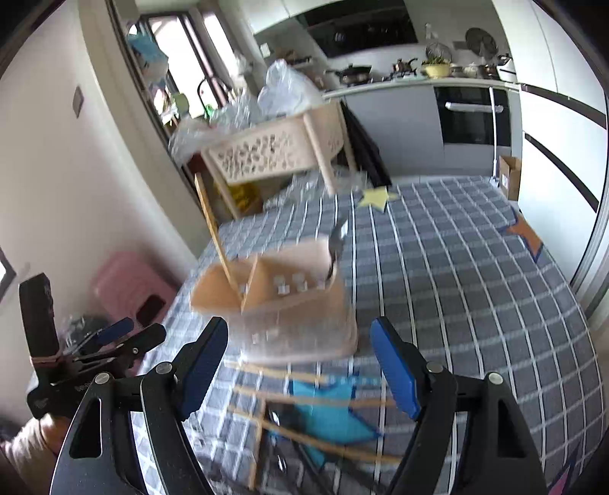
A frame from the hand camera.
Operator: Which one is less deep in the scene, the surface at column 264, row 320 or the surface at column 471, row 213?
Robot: The surface at column 264, row 320
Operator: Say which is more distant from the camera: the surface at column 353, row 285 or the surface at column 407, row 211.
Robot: The surface at column 407, row 211
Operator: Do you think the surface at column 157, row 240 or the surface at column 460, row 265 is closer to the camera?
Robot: The surface at column 460, row 265
